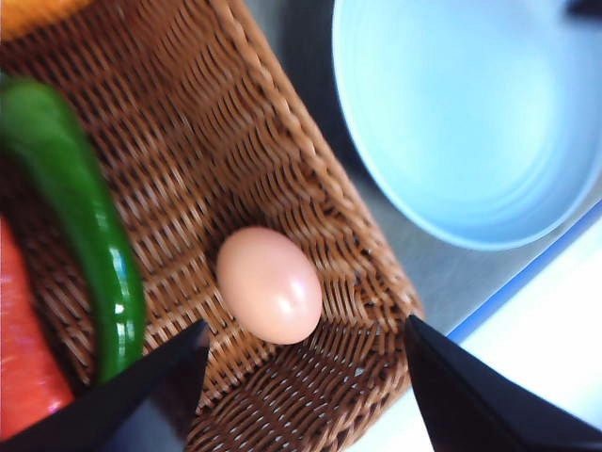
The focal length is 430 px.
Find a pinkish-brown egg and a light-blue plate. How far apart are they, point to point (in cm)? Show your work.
Pinkish-brown egg: pixel (268, 282), depth ≈ 19.3 cm
Light-blue plate: pixel (471, 98), depth ≈ 30.5 cm
Difference across the image ≈ 17.6 cm
Depth difference = 30.5 − 19.3 = 11.2 cm
Straight-line distance = √(difference across the image² + depth difference²) = √(17.6² + 11.2²) = 20.9 cm
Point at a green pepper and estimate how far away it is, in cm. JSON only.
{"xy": [42, 137], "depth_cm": 17.0}
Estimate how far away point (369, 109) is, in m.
0.27
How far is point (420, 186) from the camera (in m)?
0.28
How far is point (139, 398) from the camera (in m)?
0.08
